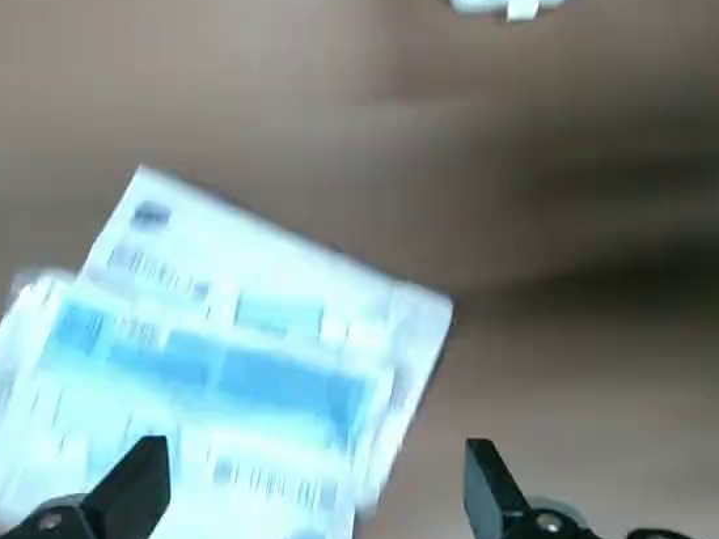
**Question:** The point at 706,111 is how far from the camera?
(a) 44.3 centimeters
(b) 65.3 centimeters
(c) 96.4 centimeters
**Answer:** (a)

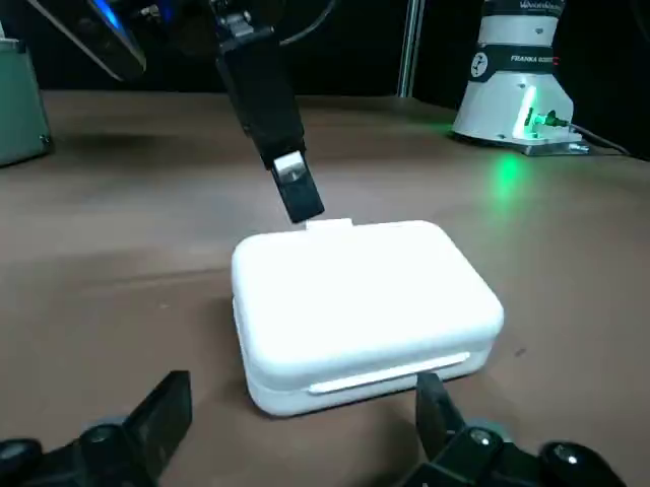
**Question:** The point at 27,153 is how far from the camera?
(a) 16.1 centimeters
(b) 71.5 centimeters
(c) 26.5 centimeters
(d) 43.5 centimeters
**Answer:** (d)

